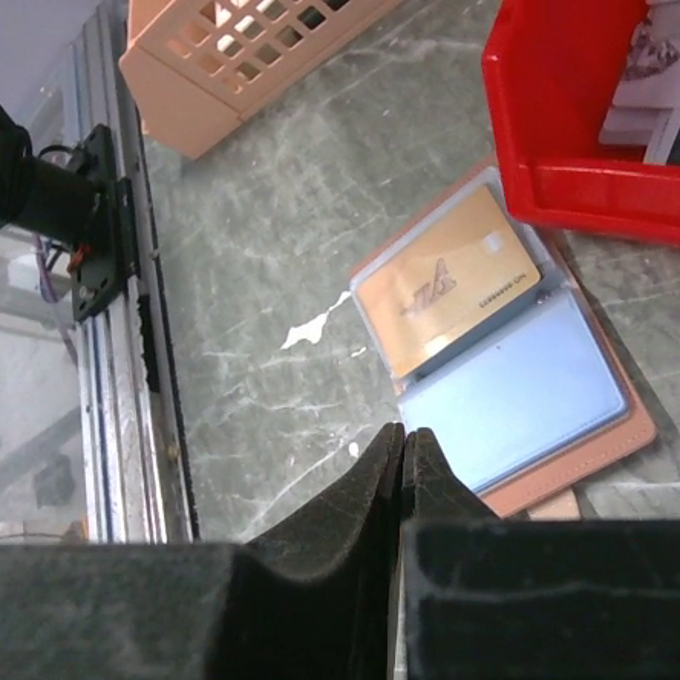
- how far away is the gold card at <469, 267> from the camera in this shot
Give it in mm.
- roughly 275 millimeters
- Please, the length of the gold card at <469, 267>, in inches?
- roughly 3.3 inches
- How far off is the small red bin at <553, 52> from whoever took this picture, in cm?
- roughly 23.0 centimeters
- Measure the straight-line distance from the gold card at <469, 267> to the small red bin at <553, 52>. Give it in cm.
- roughly 9.3 centimeters
